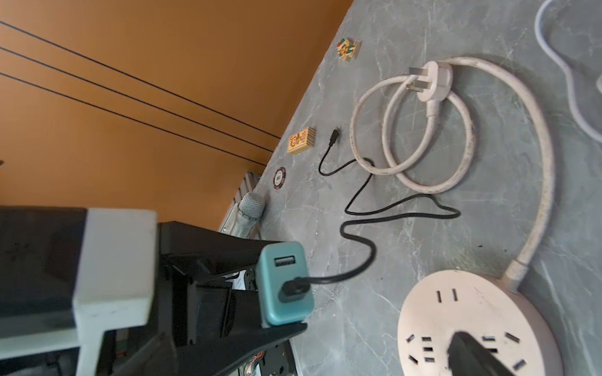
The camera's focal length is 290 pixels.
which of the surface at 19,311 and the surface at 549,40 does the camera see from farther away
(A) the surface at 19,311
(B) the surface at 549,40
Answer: B
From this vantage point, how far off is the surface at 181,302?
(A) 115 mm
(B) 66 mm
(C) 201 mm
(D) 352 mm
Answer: C
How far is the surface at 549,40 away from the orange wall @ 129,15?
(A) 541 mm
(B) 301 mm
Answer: A
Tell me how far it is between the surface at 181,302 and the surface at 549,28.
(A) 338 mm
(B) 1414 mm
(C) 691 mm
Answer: A
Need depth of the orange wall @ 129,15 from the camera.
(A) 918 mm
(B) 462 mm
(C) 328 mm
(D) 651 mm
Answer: B
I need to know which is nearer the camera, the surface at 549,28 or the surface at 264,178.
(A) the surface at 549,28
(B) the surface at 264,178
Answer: A
